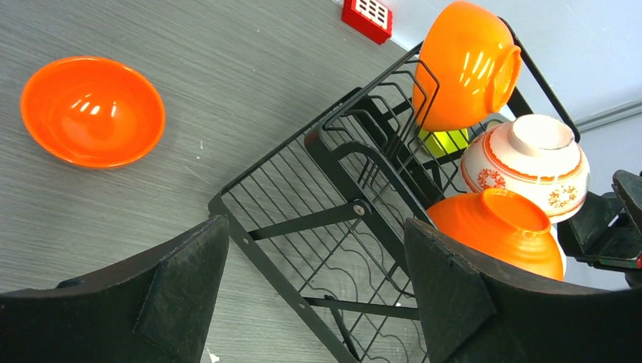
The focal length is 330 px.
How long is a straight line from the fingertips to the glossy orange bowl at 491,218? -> 0.138 m
